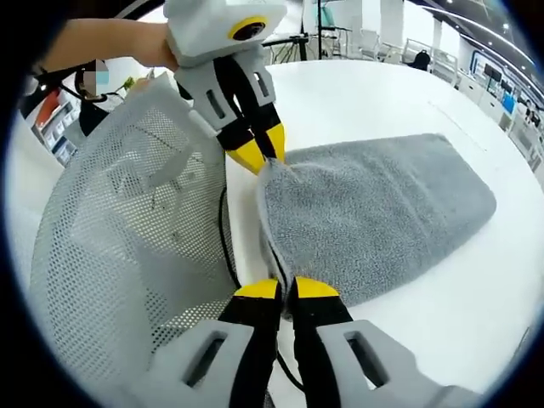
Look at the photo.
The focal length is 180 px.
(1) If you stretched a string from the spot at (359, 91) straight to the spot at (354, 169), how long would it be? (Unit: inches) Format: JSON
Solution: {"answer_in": 12.4}
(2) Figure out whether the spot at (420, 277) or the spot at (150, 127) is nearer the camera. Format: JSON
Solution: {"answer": "spot at (420, 277)"}
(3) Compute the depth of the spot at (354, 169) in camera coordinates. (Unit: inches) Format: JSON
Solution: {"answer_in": 7.6}
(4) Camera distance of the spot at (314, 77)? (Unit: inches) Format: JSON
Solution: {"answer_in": 17.5}
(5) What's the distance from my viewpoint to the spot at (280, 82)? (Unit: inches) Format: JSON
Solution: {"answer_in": 17.4}
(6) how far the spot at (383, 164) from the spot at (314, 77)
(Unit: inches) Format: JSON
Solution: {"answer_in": 15.9}
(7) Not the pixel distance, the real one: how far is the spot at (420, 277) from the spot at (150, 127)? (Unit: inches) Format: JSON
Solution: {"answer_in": 14.1}
